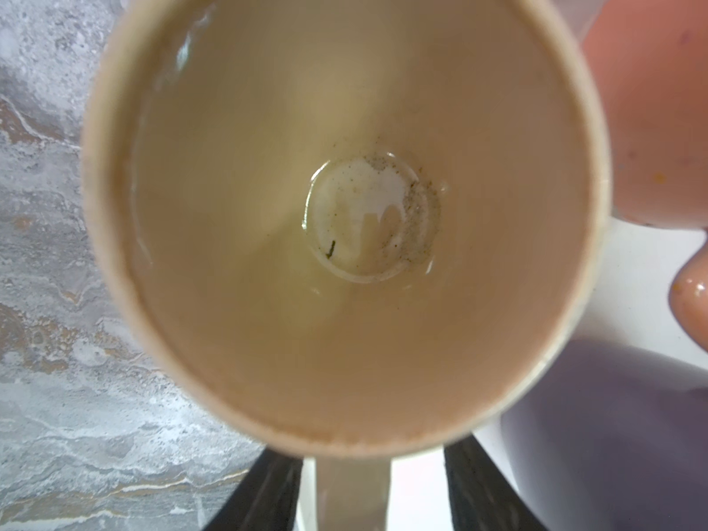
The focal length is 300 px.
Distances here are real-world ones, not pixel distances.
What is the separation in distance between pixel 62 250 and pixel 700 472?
0.790 feet

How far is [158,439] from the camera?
160 mm

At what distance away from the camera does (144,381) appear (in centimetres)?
15.7

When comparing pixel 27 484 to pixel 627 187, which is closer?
pixel 627 187

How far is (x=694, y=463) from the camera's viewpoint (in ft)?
0.208

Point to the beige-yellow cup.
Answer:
(343, 220)

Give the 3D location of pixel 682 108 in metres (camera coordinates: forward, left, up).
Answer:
(0.064, -0.077, 0.034)

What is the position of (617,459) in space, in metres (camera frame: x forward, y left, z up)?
(0.077, -0.072, -0.049)

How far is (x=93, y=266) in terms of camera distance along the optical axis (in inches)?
6.03

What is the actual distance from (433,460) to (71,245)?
0.201 meters

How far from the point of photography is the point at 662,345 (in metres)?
0.131

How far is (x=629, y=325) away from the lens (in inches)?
5.17

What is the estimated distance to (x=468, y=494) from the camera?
0.070m

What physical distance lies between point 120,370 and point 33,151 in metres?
0.105

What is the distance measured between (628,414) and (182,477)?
19.6cm

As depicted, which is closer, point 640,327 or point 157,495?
point 640,327

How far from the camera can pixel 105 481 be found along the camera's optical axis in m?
0.166

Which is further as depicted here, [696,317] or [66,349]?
[66,349]
